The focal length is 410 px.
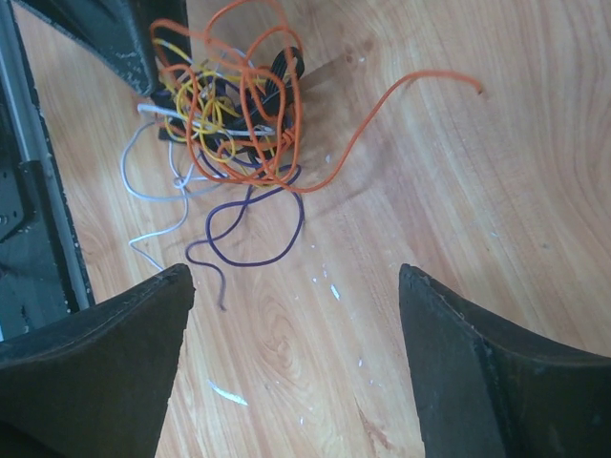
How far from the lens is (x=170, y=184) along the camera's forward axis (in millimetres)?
278

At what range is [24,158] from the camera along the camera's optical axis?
37.1cm

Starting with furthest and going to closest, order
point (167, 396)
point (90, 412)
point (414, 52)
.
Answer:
1. point (414, 52)
2. point (167, 396)
3. point (90, 412)

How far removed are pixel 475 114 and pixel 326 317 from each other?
124mm

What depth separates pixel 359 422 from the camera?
21.3cm

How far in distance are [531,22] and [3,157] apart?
1.404ft

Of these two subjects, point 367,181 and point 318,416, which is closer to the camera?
point 367,181

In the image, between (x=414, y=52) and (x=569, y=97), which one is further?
(x=414, y=52)

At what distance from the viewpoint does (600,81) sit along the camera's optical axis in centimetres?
15.3

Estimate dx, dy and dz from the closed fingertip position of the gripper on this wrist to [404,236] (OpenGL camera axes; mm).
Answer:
(53, 14, -46)

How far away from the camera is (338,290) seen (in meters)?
0.215

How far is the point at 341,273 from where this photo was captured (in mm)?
214

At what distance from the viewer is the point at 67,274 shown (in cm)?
35.3

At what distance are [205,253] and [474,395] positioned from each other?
0.691ft

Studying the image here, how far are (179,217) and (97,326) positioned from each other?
0.194 metres

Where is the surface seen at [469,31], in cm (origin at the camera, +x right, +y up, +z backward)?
(7.1, 8.6, -17.6)

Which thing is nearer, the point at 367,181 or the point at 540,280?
the point at 540,280

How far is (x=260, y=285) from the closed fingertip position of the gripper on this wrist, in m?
0.097

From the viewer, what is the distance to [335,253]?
0.215 m

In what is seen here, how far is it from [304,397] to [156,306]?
14.4 centimetres

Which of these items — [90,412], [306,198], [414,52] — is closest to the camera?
[90,412]

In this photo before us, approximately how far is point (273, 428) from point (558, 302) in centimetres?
16.9

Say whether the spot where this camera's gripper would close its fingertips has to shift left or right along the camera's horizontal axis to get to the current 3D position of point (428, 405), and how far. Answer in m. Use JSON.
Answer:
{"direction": "right", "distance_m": 0.038}

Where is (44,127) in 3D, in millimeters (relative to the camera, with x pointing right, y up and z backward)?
(-232, 90, -361)

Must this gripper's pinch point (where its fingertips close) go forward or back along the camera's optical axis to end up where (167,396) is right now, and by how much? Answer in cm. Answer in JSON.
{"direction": "back", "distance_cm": 2.8}

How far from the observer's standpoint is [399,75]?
0.193 meters

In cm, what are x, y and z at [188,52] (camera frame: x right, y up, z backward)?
(-6.1, 9.1, -21.1)
